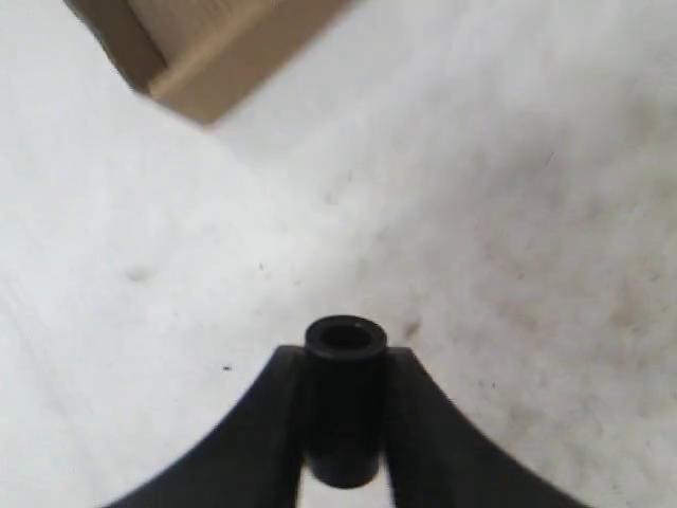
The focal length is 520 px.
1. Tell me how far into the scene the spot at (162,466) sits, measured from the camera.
23.3 cm
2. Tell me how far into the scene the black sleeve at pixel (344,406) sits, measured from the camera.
10.3 cm
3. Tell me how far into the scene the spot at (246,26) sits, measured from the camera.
22.4 cm
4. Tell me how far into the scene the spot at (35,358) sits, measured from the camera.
25.2 cm
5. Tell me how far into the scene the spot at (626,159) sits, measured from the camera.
20.8 cm
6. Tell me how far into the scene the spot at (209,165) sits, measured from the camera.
24.3 cm
